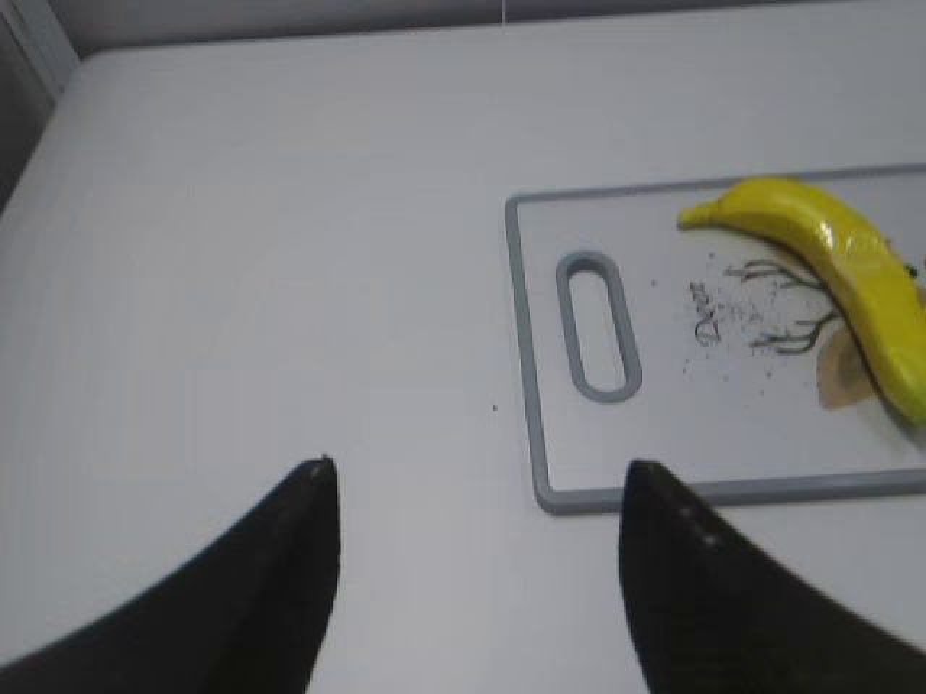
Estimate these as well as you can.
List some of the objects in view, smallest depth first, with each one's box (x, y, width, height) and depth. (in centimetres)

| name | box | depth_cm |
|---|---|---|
| white cutting board | [517, 171, 409, 319] | 39.3 |
| yellow banana | [679, 178, 247, 246] | 39.6 |

